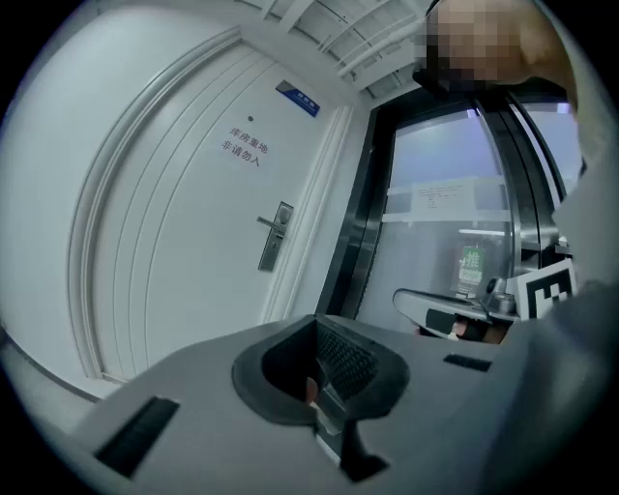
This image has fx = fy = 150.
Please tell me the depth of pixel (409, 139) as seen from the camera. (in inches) Somewhere near 30.8 in.
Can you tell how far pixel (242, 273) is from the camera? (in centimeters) Estimated at 61.2 cm.
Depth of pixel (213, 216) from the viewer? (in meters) Approximately 0.525 m.
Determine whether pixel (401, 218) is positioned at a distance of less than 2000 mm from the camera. Yes.
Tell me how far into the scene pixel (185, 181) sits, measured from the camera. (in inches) Around 17.5 in.
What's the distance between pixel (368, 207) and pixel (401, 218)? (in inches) Just about 9.5 in.
